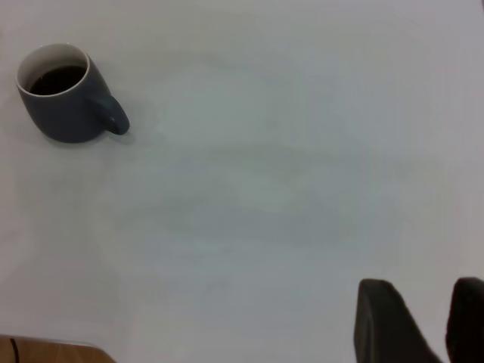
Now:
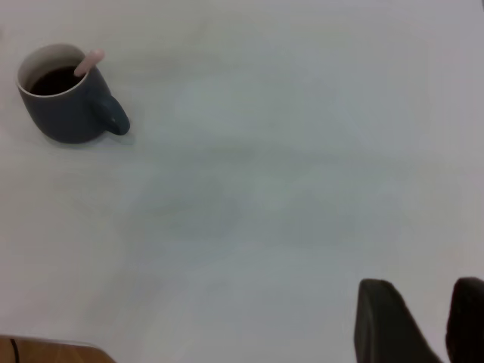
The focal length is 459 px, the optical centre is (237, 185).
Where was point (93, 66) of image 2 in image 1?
[92, 66]
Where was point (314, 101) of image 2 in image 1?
[314, 101]
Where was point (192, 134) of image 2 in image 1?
[192, 134]
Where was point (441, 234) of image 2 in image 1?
[441, 233]
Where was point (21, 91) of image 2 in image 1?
[20, 91]
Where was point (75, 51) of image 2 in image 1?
[74, 51]
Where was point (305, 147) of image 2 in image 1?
[305, 146]
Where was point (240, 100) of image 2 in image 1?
[239, 99]
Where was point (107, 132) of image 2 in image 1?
[106, 132]
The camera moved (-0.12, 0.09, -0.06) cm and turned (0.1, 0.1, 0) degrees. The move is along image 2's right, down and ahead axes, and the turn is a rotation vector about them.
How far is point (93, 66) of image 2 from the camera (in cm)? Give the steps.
In image 1: (92, 66)
Lens distortion: small
Without the rotation = (92, 66) rotated by (-0.1, -0.1, 0) degrees = (91, 67)
Parallax in x = 91 - 93 = -2 px, too small to triangulate
Depth by eye ~ 51.7 cm
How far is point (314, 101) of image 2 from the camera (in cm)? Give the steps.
In image 1: (314, 101)
Lens distortion: small
Without the rotation = (314, 101) rotated by (-0.1, -0.1, 0) degrees = (313, 102)
Parallax in x = 313 - 314 = -1 px, too small to triangulate
Depth by eye ~ 61.2 cm
